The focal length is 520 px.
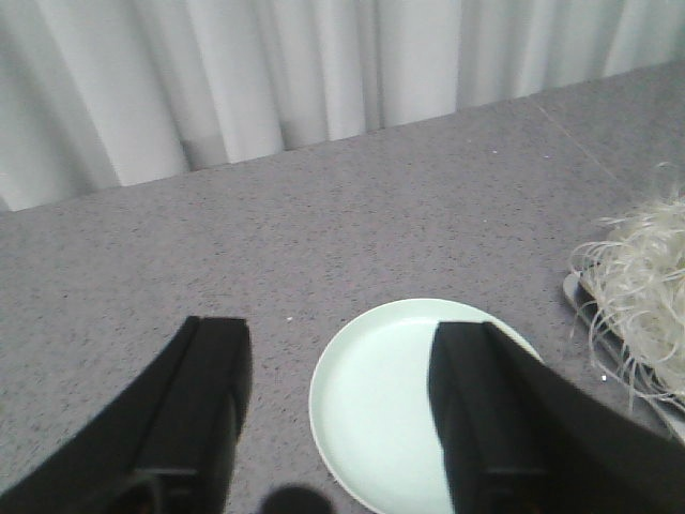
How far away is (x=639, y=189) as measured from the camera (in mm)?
590

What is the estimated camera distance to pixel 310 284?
524 millimetres

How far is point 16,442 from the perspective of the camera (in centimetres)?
42.7

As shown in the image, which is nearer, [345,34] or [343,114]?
[345,34]

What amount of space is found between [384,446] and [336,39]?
17.17 inches

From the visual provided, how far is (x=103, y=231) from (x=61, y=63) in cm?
18.8

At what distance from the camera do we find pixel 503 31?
670mm

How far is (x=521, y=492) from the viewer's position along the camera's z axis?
0.251ft

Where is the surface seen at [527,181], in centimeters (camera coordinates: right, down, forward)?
(21.5, -6.0, 61.6)

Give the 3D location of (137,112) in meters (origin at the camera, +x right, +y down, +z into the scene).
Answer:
(-0.240, -0.140, 0.616)

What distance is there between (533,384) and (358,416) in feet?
1.157

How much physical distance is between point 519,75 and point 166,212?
483 millimetres

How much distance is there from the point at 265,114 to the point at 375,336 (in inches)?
13.44

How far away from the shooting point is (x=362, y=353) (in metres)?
0.452

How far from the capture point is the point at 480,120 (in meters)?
0.716

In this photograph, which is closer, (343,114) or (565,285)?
(565,285)

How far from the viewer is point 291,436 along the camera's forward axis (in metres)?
0.411

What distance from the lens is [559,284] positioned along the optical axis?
1.640 ft

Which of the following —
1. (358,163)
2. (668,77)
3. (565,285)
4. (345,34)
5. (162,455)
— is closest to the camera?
(162,455)

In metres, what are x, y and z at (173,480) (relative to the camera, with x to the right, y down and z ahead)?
(-0.023, 0.033, 0.071)

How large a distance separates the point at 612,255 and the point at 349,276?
0.235 meters

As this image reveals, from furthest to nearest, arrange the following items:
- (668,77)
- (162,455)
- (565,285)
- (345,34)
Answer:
1. (668,77)
2. (345,34)
3. (565,285)
4. (162,455)

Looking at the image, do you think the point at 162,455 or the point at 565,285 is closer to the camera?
the point at 162,455
